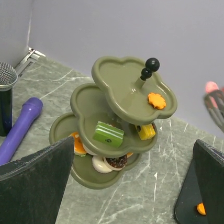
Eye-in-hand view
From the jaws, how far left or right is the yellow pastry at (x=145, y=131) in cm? right by 1.5
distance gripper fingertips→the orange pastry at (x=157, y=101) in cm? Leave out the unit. 30.3
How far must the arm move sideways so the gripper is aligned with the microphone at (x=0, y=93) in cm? left by 26.7
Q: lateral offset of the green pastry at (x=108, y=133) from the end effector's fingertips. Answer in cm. left by 7.0
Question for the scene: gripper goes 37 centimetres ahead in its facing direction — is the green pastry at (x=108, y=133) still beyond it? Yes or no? No.
